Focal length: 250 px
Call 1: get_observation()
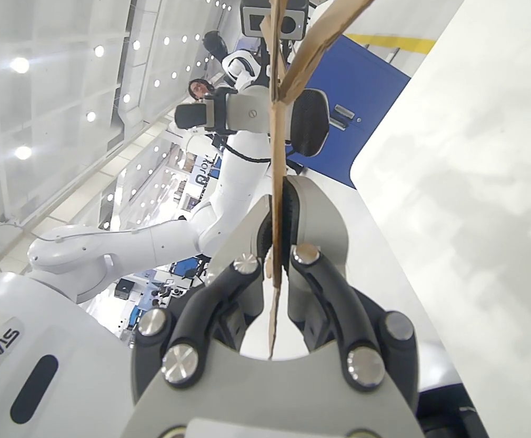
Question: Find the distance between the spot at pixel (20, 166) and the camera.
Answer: 378.5cm

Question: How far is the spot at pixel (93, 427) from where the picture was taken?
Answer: 27.6cm

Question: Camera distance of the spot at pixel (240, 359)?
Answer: 6.4cm

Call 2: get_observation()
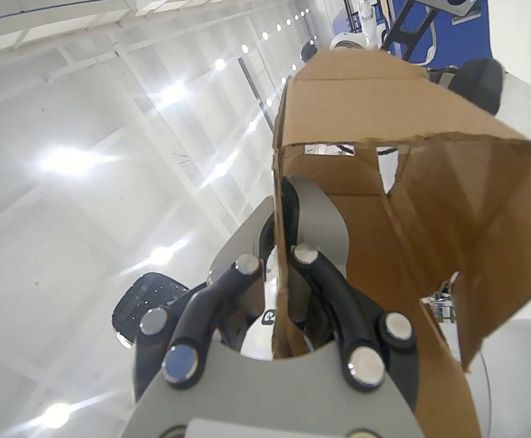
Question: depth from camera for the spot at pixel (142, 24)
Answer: 431.6cm

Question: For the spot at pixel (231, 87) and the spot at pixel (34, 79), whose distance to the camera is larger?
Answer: the spot at pixel (231, 87)

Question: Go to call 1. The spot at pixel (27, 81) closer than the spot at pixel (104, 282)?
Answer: no

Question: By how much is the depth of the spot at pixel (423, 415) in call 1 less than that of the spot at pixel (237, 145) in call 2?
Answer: 513.0cm

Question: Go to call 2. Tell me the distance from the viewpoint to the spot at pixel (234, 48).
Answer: 596.2cm

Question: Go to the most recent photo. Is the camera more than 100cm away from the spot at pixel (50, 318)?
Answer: yes

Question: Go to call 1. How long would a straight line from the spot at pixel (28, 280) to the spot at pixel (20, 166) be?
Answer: 504.0cm

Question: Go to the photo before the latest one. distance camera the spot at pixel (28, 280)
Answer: 33.5cm

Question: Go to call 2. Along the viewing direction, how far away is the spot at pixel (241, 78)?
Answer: 604.1cm

